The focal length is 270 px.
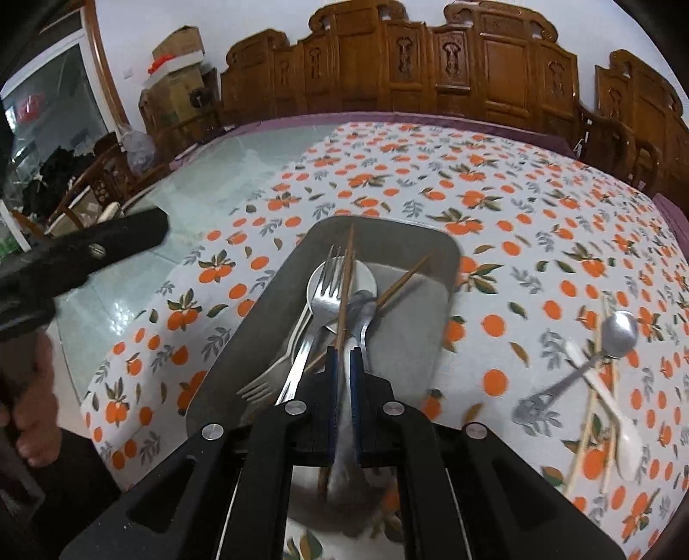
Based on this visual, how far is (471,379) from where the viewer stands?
0.167m

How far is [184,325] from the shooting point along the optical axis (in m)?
0.244

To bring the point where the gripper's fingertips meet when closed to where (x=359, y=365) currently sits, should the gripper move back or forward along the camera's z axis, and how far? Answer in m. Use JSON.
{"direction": "back", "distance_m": 0.021}

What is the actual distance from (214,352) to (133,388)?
0.115 m

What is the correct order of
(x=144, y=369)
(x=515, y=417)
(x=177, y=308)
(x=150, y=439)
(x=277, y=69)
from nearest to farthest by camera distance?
(x=515, y=417)
(x=150, y=439)
(x=144, y=369)
(x=177, y=308)
(x=277, y=69)

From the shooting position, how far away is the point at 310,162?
44.6cm

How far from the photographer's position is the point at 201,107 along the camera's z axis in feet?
4.064

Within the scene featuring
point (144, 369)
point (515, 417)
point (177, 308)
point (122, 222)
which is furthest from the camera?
point (177, 308)

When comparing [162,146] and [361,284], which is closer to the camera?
[361,284]

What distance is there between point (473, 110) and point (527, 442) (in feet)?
4.033

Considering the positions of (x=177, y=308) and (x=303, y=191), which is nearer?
(x=177, y=308)

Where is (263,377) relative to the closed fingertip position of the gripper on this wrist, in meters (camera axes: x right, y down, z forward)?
(-0.055, 0.022, 0.040)

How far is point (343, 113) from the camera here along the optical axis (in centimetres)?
110.6

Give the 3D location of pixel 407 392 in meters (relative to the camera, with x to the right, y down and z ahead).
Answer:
(0.045, 0.070, 0.171)

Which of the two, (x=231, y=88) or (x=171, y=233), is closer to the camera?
(x=171, y=233)

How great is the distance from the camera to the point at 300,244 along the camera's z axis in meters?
0.205

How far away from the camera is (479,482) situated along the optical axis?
0.046 metres

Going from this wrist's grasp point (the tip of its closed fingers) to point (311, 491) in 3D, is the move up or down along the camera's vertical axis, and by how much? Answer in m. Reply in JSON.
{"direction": "down", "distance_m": 0.094}

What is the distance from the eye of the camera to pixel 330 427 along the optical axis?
0.073 metres

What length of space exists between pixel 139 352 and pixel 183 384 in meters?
0.091

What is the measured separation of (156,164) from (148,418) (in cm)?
183.4

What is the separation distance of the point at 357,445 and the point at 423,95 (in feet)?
4.304

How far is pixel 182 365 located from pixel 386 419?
21.9 cm

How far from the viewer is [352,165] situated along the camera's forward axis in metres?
0.408

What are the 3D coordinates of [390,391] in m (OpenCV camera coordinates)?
(0.018, 0.038, 0.094)

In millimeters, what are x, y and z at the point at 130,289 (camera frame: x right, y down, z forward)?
(-333, -2, 319)

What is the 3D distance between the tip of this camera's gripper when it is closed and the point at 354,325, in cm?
6.2
